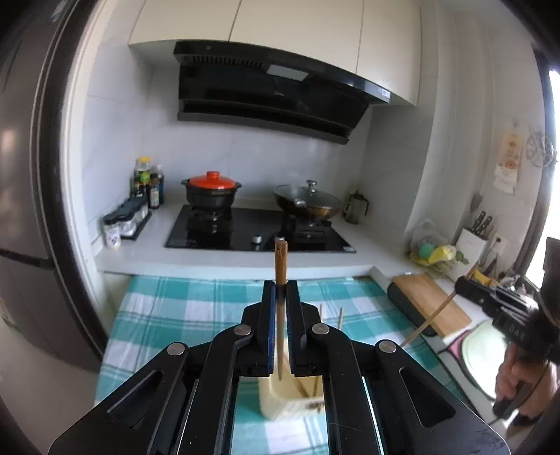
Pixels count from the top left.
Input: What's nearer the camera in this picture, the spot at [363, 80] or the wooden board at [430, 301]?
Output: Going with the wooden board at [430, 301].
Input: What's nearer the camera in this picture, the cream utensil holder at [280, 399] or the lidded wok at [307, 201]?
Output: Going with the cream utensil holder.
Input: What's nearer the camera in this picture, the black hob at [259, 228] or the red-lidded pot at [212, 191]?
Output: Going with the red-lidded pot.
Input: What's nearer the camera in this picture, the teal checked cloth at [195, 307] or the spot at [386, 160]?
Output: Going with the teal checked cloth at [195, 307].
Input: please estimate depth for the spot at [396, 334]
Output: 53.9cm from the camera.
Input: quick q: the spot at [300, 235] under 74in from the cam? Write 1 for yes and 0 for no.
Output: 1
